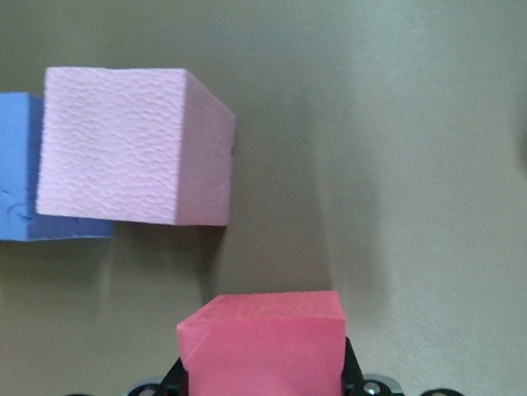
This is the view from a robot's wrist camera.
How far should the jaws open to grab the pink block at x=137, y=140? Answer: 5.8 centimetres
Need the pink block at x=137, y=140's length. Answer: 8.2 centimetres
